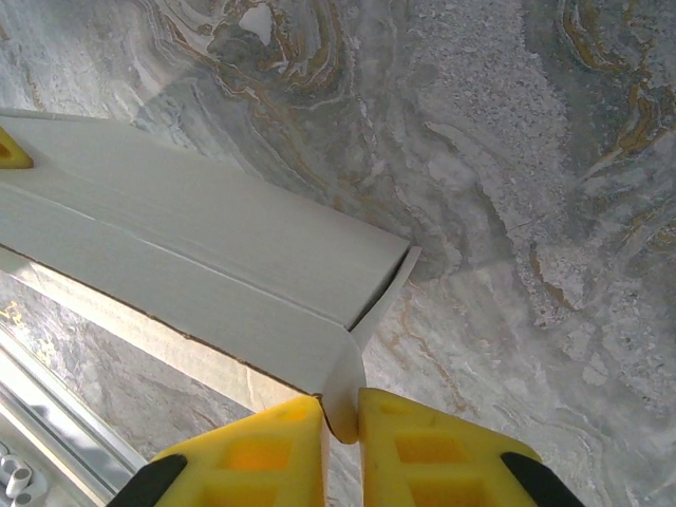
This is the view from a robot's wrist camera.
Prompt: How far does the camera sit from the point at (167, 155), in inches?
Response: The camera is 8.3 inches from the point at (167, 155).

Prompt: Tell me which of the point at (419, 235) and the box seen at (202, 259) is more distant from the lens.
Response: The point at (419, 235) is the more distant one.

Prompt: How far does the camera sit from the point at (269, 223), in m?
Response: 0.162 meters, roughly.

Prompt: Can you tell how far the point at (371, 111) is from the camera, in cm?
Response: Depth: 21.7 centimeters.

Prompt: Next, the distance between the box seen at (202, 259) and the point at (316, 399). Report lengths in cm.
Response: Just about 5.4 centimeters.

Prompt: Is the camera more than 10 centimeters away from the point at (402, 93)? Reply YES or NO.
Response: YES.

